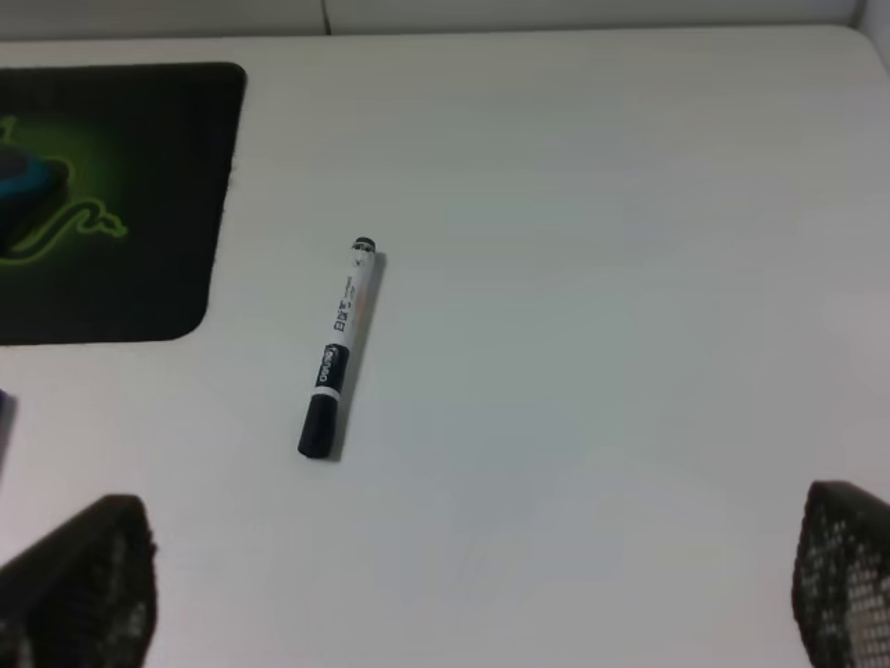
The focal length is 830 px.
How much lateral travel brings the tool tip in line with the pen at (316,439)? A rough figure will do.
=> Left 7 cm
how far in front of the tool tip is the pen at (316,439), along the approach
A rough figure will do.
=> 28 cm
